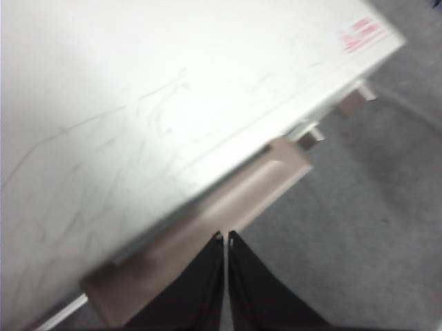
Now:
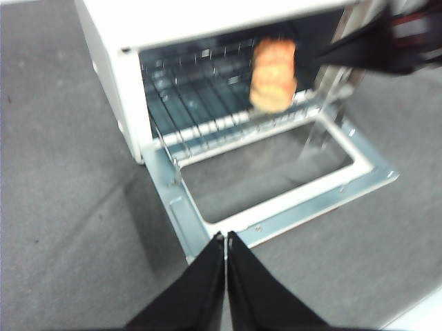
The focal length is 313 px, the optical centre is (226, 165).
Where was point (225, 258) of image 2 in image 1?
on the gripper
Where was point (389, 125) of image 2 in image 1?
[334, 173]
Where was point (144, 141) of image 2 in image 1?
out of view
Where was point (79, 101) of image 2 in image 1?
out of view
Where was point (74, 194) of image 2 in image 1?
out of view
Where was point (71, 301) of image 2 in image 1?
out of view
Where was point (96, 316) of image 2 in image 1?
out of view
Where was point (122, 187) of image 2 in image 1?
out of view
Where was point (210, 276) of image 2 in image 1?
on the gripper
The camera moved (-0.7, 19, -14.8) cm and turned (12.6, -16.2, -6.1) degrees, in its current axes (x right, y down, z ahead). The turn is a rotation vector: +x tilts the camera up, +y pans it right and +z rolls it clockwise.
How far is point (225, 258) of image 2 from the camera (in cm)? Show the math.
In image 1: it moves with the camera, so can't triangulate
Depth ≈ 10.1 cm
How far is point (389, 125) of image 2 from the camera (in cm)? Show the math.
In image 1: (334, 173)
Lens distortion: small
With the camera's turn undone = (334, 173) rotated by (-12.6, 16.2, 6.1) degrees = (448, 270)
Shift in y = 270 - 125 = 145 px
Pixels from centre = 270 - 165 = 105 px
Depth = (focal length · move down - pixels from centre · move ahead) / shift = (313 · 19 - 105 · (-14.8)) / 145 = (5947 - (-1554)) / 145 = 7501 / 145 = 51.7 cm
